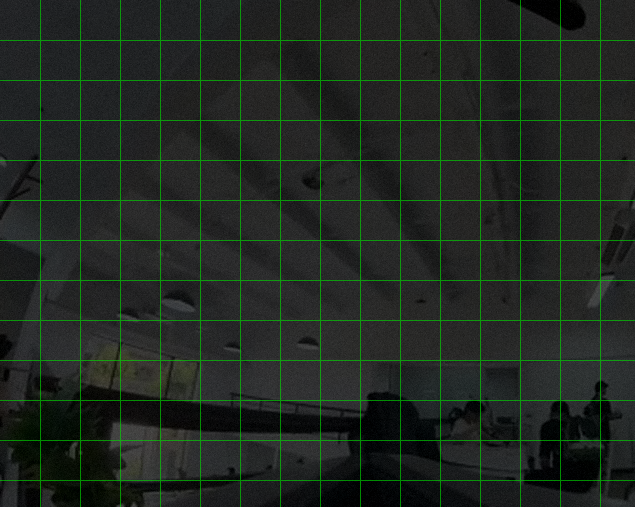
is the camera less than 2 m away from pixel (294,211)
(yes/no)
No.
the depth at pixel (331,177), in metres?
3.53
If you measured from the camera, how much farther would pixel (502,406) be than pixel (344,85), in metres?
1.68
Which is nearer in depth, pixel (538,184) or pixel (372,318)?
pixel (538,184)
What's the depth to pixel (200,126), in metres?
3.30
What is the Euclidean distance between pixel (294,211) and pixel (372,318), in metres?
3.29
